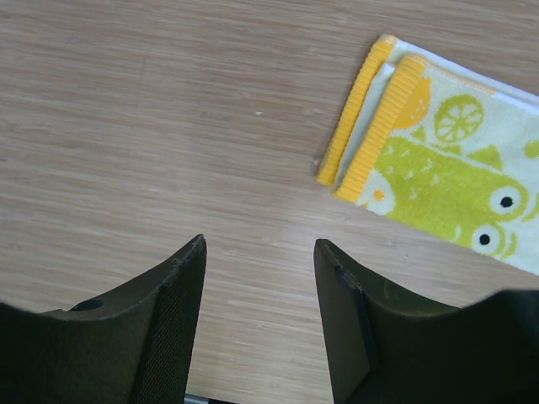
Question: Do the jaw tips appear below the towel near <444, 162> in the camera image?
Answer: Yes

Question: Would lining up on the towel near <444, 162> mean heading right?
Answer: Yes

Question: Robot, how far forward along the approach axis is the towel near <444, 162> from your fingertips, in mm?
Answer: 110

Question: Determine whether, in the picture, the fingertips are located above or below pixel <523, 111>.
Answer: Below

